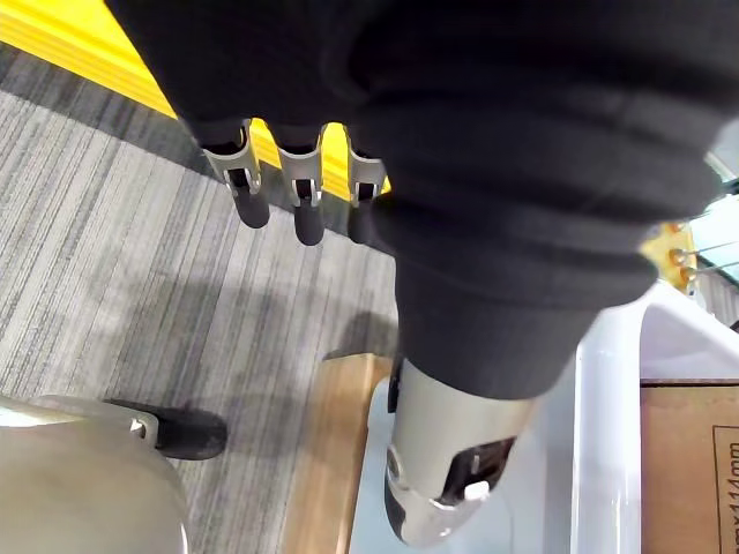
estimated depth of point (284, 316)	60.8 cm.
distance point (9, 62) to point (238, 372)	57.5 cm.
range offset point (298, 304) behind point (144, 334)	11.0 cm.
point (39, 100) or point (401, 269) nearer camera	Point (401, 269).
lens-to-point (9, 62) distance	50.6 cm.
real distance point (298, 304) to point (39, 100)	49.0 cm.
